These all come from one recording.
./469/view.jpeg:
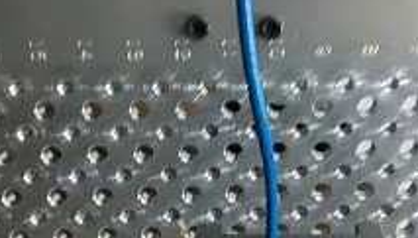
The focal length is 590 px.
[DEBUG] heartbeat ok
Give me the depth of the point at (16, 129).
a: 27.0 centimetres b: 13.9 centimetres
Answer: a
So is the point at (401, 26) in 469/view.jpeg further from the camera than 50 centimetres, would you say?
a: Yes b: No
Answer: b
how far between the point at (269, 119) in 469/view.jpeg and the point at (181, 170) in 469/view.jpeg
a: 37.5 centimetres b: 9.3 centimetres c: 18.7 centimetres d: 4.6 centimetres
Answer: d
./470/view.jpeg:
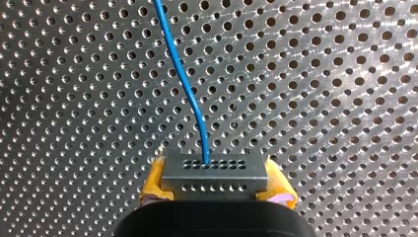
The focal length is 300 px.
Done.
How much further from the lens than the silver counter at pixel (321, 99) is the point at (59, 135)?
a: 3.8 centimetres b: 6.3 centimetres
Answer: b
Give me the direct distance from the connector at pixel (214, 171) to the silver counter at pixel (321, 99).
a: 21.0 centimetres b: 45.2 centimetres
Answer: a
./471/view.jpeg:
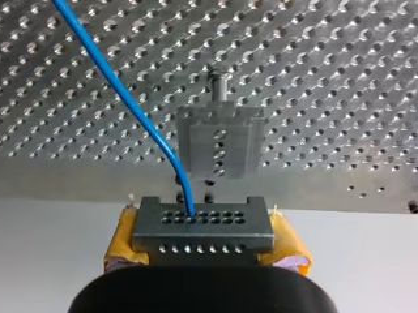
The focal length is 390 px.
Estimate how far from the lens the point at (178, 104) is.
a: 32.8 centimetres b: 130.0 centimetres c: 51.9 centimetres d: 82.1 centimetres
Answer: a
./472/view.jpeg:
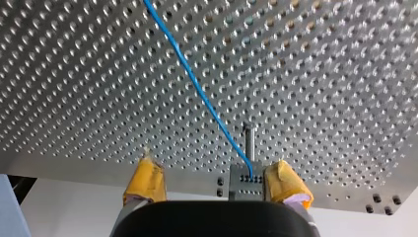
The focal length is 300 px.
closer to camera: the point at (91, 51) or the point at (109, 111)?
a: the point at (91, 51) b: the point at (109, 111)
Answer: a
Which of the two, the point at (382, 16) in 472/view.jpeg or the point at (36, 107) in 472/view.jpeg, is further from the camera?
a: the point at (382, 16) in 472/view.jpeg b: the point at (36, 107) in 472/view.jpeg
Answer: b
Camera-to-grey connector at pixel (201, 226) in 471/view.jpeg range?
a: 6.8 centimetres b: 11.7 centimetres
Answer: b
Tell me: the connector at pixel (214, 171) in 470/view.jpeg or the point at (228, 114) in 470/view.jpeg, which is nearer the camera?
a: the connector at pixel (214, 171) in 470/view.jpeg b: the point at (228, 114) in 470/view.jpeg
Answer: a
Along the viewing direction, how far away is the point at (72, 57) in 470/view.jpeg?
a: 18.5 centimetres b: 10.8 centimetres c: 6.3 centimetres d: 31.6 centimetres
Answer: d
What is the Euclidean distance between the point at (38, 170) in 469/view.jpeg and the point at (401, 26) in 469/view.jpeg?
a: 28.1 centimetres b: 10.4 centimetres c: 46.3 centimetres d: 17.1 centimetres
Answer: d
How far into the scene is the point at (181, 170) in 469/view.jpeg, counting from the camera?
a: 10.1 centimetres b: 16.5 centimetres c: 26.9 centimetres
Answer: c
